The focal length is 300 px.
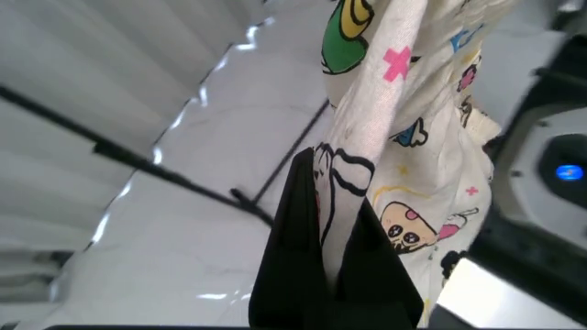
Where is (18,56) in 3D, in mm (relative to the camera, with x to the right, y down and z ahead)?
(-924, -373, 1004)

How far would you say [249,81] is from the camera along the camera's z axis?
1547 millimetres

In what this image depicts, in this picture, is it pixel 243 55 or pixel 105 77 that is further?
pixel 243 55

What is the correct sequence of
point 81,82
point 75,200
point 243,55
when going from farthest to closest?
point 243,55
point 75,200
point 81,82

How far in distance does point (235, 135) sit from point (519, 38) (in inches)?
48.38

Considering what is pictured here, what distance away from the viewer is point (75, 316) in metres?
1.389

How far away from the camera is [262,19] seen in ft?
5.373

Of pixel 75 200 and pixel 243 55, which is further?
pixel 243 55

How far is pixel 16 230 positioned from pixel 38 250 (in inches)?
10.09

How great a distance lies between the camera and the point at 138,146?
1.513 metres

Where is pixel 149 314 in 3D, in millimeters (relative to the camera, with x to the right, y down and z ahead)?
(-603, 634, 1265)

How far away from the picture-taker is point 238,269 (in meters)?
1.202

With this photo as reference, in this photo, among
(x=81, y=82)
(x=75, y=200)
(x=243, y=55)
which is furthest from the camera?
(x=243, y=55)

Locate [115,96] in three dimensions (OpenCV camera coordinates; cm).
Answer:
(-77.8, -30.8, 131.0)

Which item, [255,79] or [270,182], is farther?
[255,79]

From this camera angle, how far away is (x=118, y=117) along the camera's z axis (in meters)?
1.369

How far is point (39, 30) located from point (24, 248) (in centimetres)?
91.2

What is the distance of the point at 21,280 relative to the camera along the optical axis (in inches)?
53.77

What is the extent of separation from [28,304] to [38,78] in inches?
40.17

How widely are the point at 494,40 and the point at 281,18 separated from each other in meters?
1.023

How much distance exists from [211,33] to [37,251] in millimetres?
1355

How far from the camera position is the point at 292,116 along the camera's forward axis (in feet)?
4.518

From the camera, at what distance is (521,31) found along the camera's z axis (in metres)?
1.130
